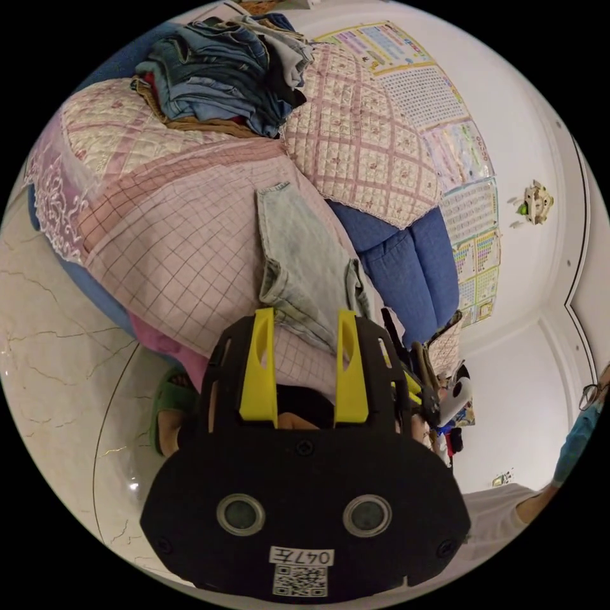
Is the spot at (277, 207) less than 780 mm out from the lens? Yep.
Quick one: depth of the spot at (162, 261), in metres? About 0.177 m.
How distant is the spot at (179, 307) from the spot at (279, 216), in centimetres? About 33.4 cm.
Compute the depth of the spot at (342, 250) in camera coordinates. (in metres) About 0.759 m.
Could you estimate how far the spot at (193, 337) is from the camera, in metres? About 0.204 m.
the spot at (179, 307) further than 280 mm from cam Nope.
